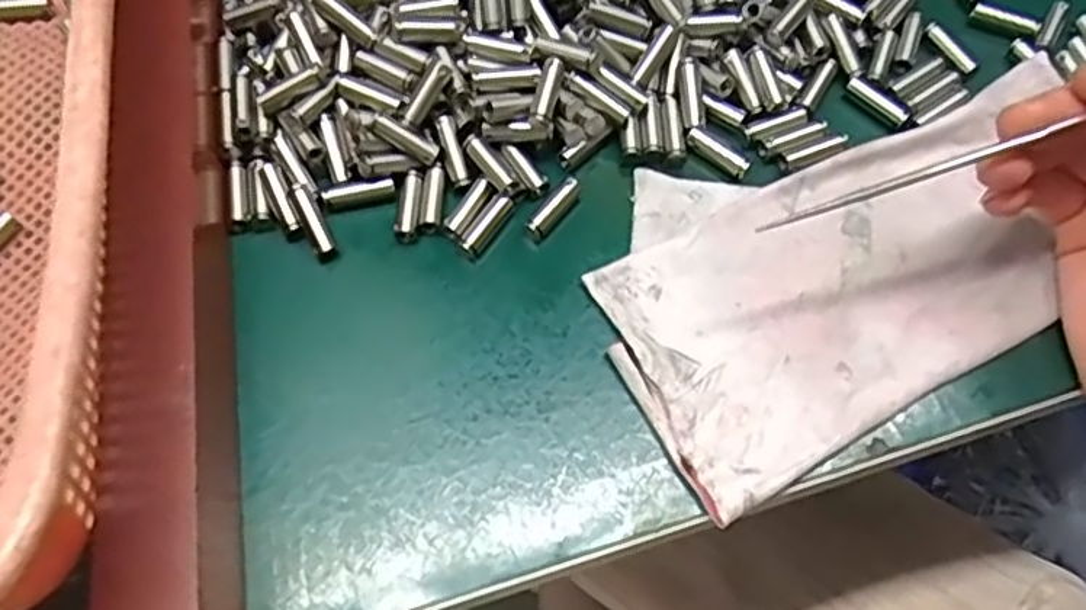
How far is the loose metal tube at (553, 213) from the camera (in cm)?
29.3
